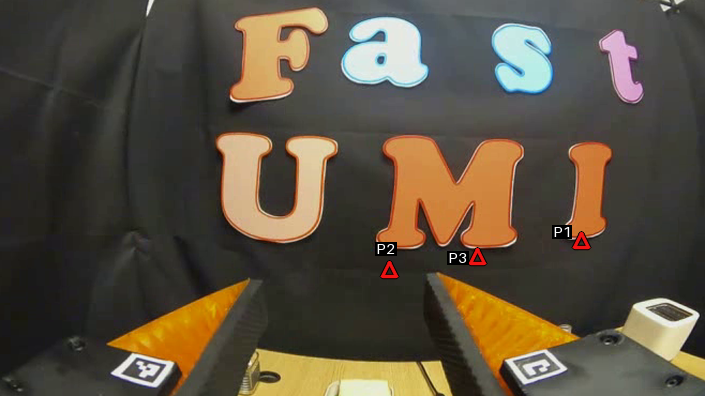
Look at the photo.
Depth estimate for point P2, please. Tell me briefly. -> In camera coordinates, point P2 has a depth of 0.791 m.
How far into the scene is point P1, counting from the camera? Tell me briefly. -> Seen from the camera, point P1 lies at a depth of 0.746 m.
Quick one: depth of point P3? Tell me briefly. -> Seen from the camera, point P3 lies at a depth of 0.769 m.
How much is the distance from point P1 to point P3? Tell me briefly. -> Straight-line distance, point P1 to point P3: 0.296 m.
